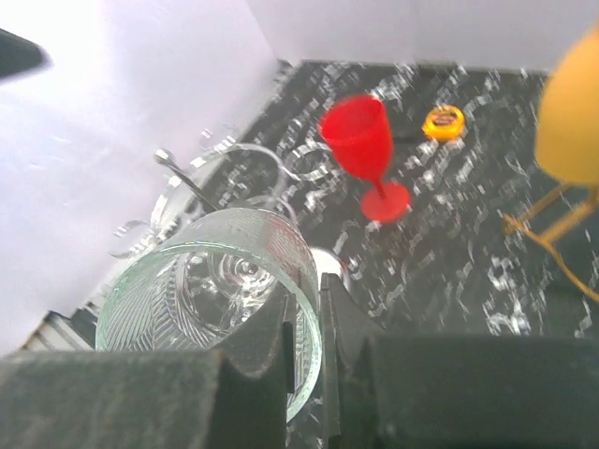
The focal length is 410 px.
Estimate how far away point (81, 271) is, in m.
0.770
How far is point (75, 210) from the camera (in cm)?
72.7
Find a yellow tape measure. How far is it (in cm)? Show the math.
Location: (443, 126)
Edge pixels: (428, 114), (463, 132)
Span in the image = sqrt((463 - 428)**2 + (132 - 114)**2) = 39 px
Actual span ~ 6.5 cm
Distance = focal length * actual span / span in the image = 410 * 6.5 / 39 = 68.3 cm
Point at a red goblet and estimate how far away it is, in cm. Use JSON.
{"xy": [346, 121], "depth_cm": 53.0}
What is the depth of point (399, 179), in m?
0.634
